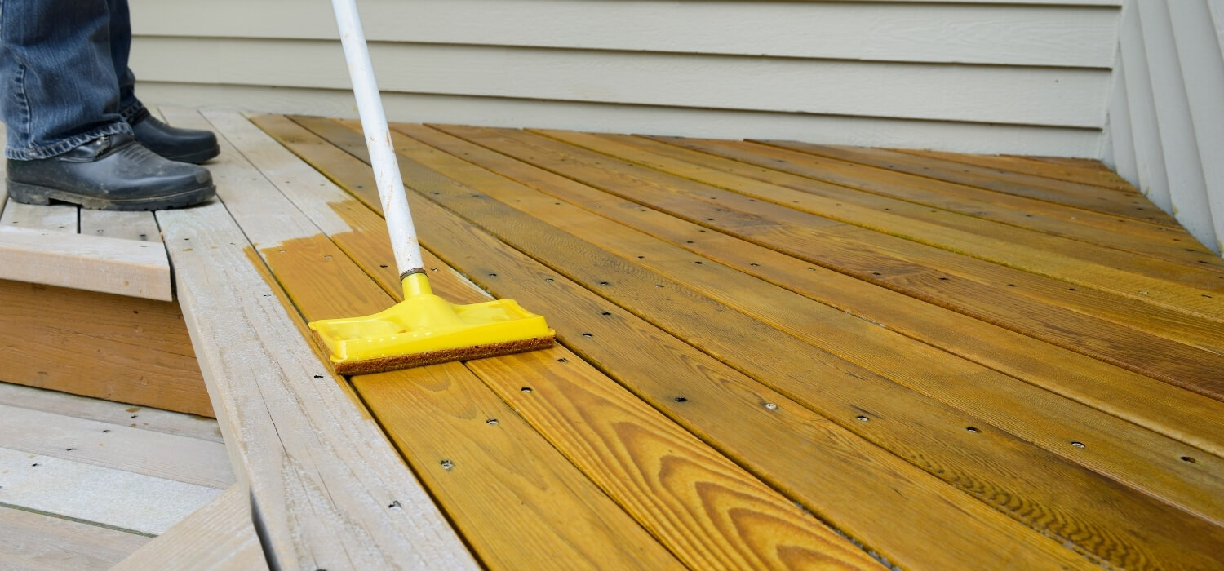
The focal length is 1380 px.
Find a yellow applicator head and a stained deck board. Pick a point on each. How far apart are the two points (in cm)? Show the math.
Yellow applicator head: pixel (430, 333), depth ~ 148.0 cm
Stained deck board: pixel (1037, 166), depth ~ 256.0 cm
Gap in the image plane ~ 102.2 cm
Depth gap = 256.0 - 148.0 = 108.0 cm
Distance = sqrt(gap in the image plane**2 + depth gap**2) = sqrt(102.2**2 + 108.0**2) = 148.7 cm
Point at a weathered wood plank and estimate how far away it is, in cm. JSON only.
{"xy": [991, 180], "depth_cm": 241.5}
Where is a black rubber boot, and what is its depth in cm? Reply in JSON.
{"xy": [109, 179], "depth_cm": 196.0}
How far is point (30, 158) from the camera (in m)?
1.966
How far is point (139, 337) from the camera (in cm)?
174.5
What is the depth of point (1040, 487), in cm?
130.6
